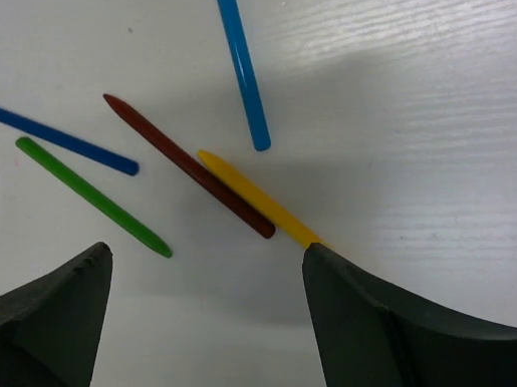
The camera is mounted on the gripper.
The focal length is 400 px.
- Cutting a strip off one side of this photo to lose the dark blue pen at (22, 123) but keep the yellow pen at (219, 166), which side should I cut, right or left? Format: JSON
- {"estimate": "left"}
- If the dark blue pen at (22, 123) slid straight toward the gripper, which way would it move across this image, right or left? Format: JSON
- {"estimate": "right"}
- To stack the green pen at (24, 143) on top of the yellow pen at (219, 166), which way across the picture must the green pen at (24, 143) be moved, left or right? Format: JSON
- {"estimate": "right"}
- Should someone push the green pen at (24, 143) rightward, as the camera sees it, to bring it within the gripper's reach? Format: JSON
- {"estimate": "yes"}
